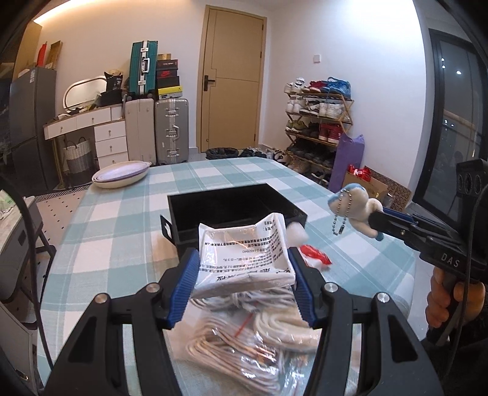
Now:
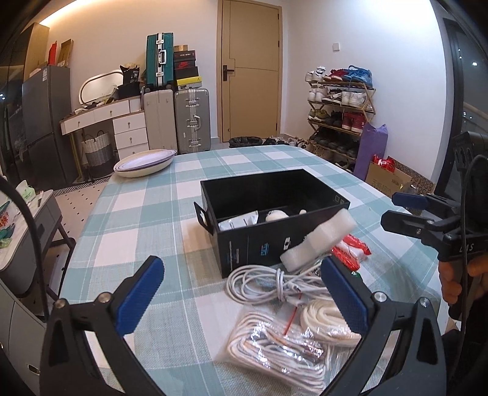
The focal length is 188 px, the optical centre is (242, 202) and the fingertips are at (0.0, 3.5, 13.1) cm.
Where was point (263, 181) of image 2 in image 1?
[228, 195]
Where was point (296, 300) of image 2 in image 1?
[250, 307]
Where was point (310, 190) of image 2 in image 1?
[272, 203]
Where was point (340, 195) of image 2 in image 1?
[298, 209]
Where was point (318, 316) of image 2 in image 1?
[269, 322]
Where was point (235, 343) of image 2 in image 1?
[192, 343]
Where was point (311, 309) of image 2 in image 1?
[263, 315]
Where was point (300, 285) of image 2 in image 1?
[252, 293]
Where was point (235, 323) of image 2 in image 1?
[195, 325]
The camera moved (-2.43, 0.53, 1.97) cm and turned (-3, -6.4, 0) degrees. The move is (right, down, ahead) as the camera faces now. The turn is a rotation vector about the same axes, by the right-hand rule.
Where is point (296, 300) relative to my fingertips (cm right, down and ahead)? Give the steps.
In image 1: (250, 307)
Lens distortion: too large to triangulate
Estimated depth ≈ 16.1 cm
Right of the camera ≈ 5.3 cm
Down from the camera ≈ 9.7 cm
From the fingertips = (right, down, depth) − fingertips = (5.3, 9.7, 16.1) − (0.0, 3.5, 13.1) = (5.3, 6.2, 3.0) cm
Between the fingers? no
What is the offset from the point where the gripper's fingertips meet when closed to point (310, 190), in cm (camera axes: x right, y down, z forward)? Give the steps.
In image 1: (272, 203)
Lens distortion: too large to triangulate
Estimated depth ≈ 29.4 cm
Right of the camera ≈ 11.1 cm
Down from the camera ≈ -2.0 cm
From the fingertips = (right, down, depth) − fingertips = (11.1, -2.0, 29.4) − (0.0, 3.5, 13.1) = (11.1, -5.5, 16.3) cm
Between the fingers? no
